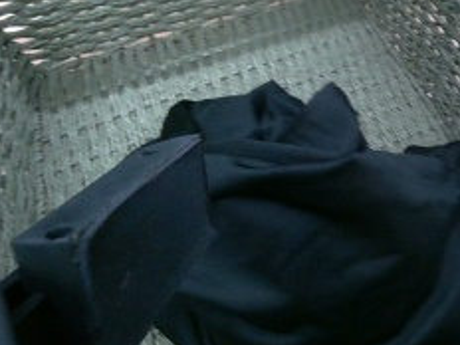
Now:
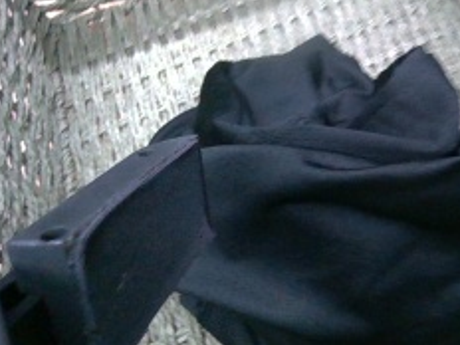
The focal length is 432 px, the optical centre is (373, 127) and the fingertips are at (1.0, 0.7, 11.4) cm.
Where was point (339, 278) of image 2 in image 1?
[262, 259]
